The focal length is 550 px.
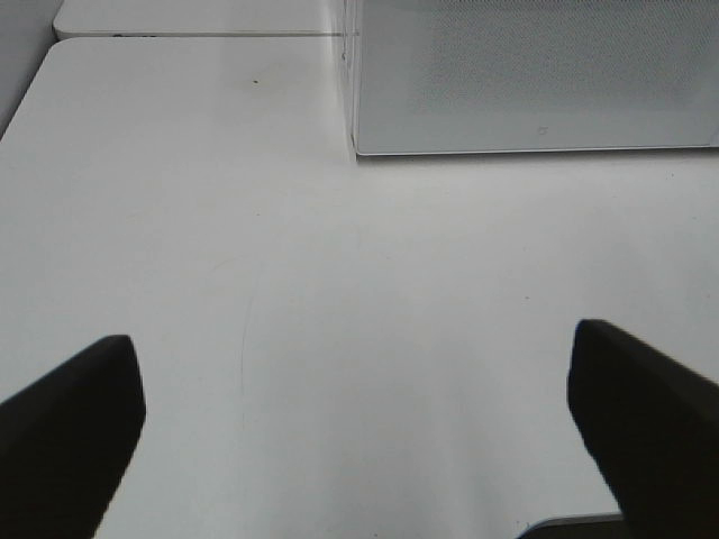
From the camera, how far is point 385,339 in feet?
1.369

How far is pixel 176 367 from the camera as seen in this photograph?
0.398 meters

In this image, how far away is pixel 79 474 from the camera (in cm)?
9.7

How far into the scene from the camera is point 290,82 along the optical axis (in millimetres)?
641

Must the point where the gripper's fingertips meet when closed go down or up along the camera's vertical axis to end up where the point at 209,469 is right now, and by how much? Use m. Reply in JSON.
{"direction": "down", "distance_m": 0.110}

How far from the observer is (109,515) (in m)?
0.333

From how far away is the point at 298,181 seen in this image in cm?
53.1

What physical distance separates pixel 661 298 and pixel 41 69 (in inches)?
27.04

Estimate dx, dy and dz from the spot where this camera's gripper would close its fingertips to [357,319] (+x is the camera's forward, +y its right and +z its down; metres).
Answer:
(0.308, 0.000, 0.026)

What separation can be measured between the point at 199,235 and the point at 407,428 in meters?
0.242

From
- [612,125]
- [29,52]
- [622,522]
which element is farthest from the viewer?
[29,52]

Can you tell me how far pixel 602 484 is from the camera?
0.352 m

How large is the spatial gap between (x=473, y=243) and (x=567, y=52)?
0.177 m

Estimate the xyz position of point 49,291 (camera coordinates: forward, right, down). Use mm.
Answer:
(439, -241, 37)

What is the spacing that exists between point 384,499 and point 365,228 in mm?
227

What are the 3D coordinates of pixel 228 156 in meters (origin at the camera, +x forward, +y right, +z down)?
(0.554, -0.128, -0.088)

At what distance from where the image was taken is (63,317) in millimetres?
424

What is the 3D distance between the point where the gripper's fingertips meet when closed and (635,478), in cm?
5.5

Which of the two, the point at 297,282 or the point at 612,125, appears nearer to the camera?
the point at 297,282

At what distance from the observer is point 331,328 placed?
1.387ft

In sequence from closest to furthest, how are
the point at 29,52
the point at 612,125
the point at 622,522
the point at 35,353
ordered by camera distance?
the point at 622,522 → the point at 35,353 → the point at 612,125 → the point at 29,52

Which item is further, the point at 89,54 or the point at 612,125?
the point at 89,54

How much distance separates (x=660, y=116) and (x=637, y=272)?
6.63 inches

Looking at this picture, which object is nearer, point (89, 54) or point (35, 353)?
point (35, 353)

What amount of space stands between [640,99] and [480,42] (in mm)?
174

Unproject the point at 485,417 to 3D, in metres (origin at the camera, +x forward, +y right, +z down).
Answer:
(0.379, 0.087, 0.117)

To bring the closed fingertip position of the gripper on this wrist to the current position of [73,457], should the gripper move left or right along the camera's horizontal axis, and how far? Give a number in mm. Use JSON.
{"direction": "left", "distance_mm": 48}
